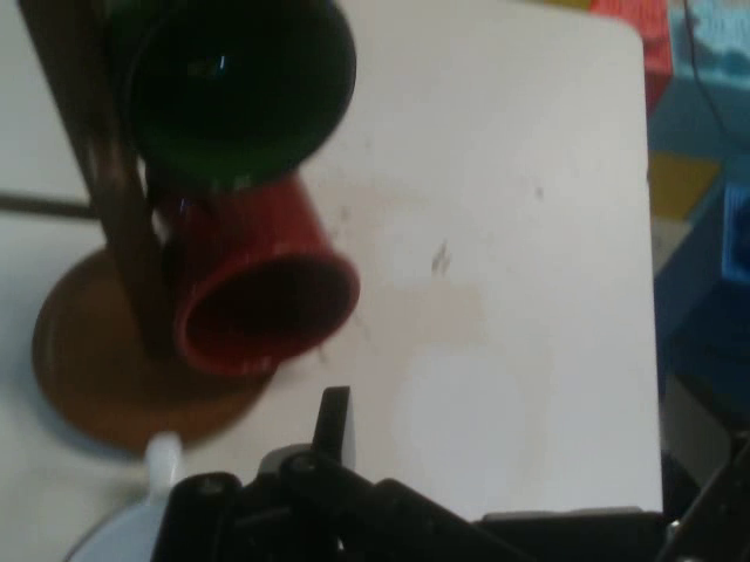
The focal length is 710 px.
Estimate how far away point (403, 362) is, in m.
0.474
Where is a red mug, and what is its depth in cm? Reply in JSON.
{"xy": [264, 287], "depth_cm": 44.5}
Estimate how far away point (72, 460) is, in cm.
41.4
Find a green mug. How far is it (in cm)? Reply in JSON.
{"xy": [232, 88], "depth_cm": 31.7}
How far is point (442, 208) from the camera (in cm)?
55.1
